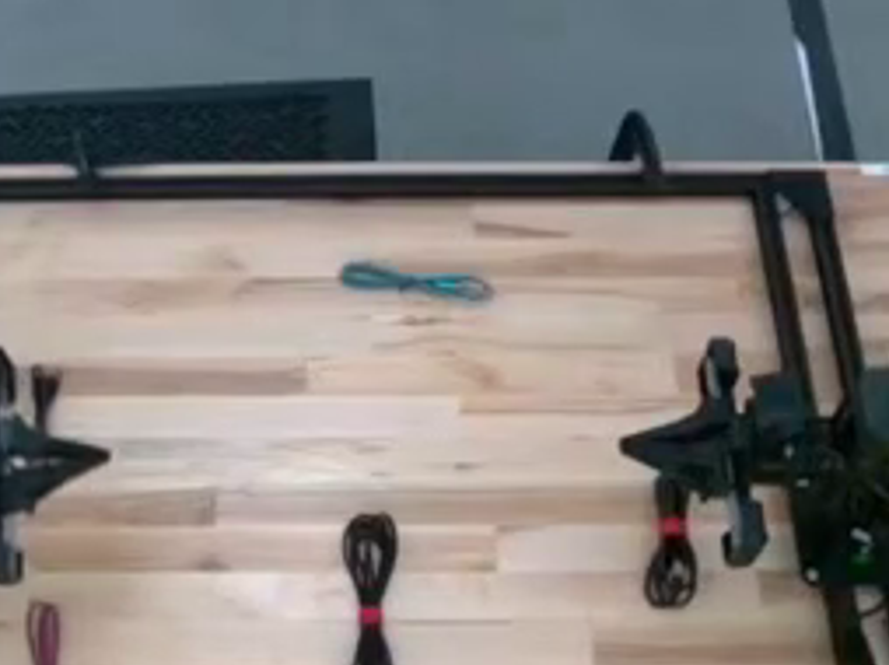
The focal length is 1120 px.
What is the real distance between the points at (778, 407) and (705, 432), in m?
0.085
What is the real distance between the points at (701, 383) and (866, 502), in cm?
16.0
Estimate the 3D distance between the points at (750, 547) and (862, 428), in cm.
11.6
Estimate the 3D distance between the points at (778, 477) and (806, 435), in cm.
6.7
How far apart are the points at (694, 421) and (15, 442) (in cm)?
52.9
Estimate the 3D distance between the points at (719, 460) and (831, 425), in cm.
9.5
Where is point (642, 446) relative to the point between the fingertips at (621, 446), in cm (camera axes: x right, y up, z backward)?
1.4, 0.1, 1.0
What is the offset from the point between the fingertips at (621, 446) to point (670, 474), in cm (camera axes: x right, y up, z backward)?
3.8, -2.2, 0.4
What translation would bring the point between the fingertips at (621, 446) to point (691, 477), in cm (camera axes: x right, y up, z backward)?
5.4, -2.4, 0.6
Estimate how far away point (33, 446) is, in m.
0.876
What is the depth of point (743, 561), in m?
0.832
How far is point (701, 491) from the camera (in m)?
0.876
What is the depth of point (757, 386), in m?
0.821
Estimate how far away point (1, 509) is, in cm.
86.1
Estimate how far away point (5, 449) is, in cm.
88.2
